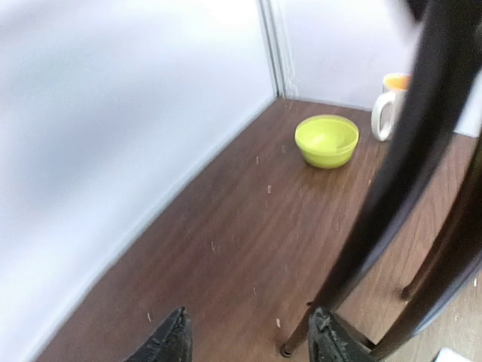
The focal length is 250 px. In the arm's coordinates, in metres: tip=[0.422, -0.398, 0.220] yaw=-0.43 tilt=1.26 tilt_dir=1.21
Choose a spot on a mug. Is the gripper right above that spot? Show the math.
Mug: pixel (390, 99)
Where the gripper would land: below the picture
Offset right in the picture ≈ 0.232 m
Offset up in the picture ≈ 0.352 m
Picture right, in the arm's axes = (cos(yaw), sin(yaw)) = (cos(-0.43), sin(-0.43)) = (0.909, -0.417)
Picture up, in the arm's axes = (-sin(yaw), cos(yaw)) = (0.417, 0.909)
Move = offset right × picture right + offset up × picture up = 0.232 × (0.909, -0.417) + 0.352 × (0.417, 0.909) = (0.358, 0.223) m
New position = tip + move = (0.422, -0.398) + (0.358, 0.223) = (0.780, -0.175) m
Distance to move = √(0.358² + 0.223²) = 0.422 m
Lined up (within 0.02 m)? 0.422 ≥ 0.02, so no
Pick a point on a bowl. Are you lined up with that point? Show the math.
Bowl: pixel (325, 137)
Where the gripper would land: below the picture
Offset right in the picture ≈ 0.114 m
Offset up in the picture ≈ 0.381 m
Picture right, in the arm's axes = (cos(yaw), sin(yaw)) = (cos(-0.43), sin(-0.43)) = (0.909, -0.417)
Picture up, in the arm's axes = (-sin(yaw), cos(yaw)) = (0.417, 0.909)
Move = offset right × picture right + offset up × picture up = 0.114 × (0.909, -0.417) + 0.381 × (0.417, 0.909) = (0.263, 0.299) m
New position = tip + move = (0.422, -0.398) + (0.263, 0.299) = (0.685, -0.099) m
Distance to move = √(0.263² + 0.299²) = 0.398 m
Lined up (within 0.02 m)? 0.398 ≥ 0.02, so no
